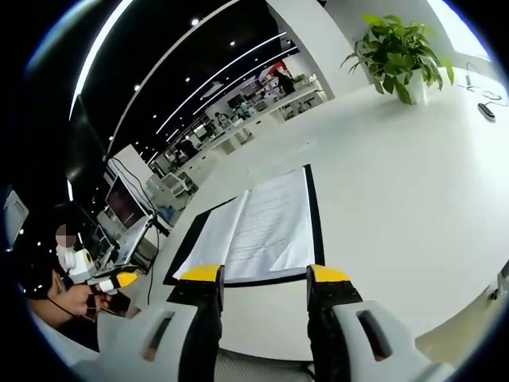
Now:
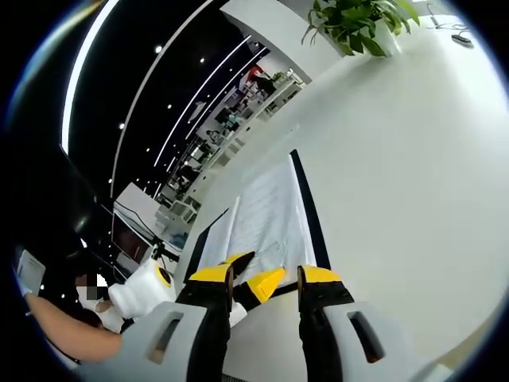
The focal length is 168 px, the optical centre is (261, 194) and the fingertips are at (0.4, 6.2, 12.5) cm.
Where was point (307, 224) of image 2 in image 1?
[311, 231]
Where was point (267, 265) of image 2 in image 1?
[272, 256]
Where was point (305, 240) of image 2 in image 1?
[309, 243]
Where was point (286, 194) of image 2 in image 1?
[297, 202]
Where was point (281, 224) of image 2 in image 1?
[289, 226]
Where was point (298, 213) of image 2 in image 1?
[306, 221]
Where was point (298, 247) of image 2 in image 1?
[302, 247]
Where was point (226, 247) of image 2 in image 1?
[231, 234]
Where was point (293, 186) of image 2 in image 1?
[304, 197]
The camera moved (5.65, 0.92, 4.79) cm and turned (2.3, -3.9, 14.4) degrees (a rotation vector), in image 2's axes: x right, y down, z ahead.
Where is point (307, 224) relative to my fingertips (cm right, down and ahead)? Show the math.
Match in image 1: (311, 231)
Lens distortion: too large to triangulate
Depth: about 20.9 cm
Right of the camera: about 6.0 cm
Down from the camera: about 3.9 cm
From the fingertips = (right, down, depth) - fingertips = (6.0, 3.9, 20.9) - (0.4, 6.2, 12.5) = (5.6, -2.3, 8.4) cm
Between the fingers? no
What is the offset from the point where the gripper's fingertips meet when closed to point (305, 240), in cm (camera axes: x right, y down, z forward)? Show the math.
Match in image 1: (309, 243)
Lens distortion: too large to triangulate
Depth: about 18.9 cm
Right of the camera: about 5.3 cm
Down from the camera: about 5.5 cm
From the fingertips = (right, down, depth) - fingertips = (5.3, 5.5, 18.9) - (0.4, 6.2, 12.5) = (4.9, -0.7, 6.4) cm
Between the fingers? no
